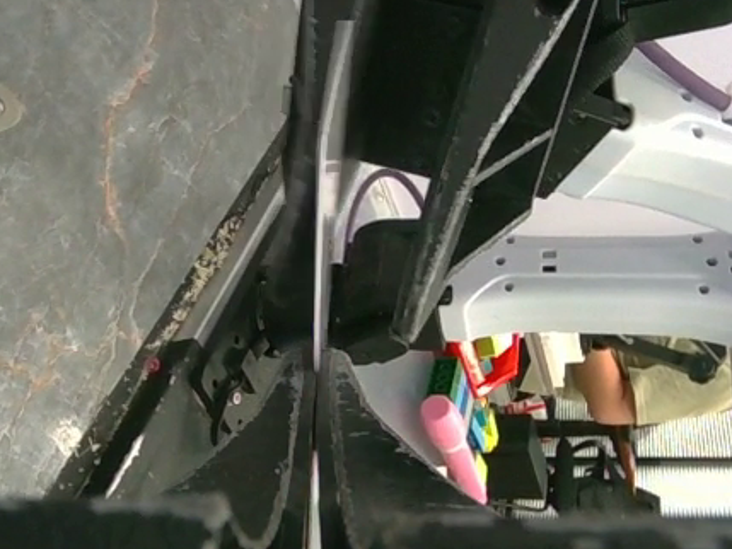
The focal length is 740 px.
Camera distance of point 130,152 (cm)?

43.4

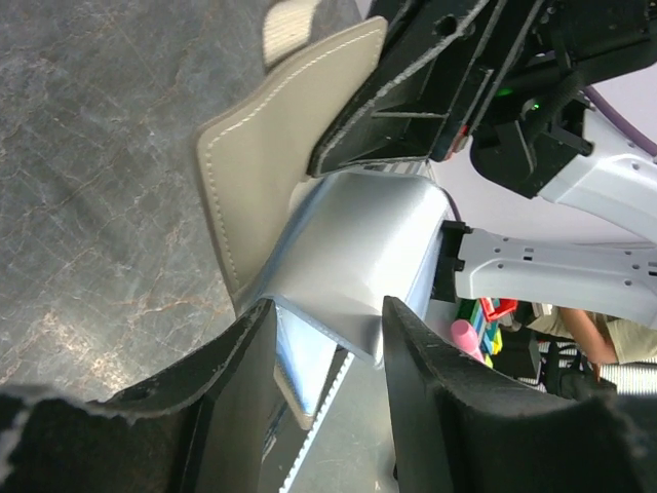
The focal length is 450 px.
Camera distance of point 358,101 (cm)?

17.6

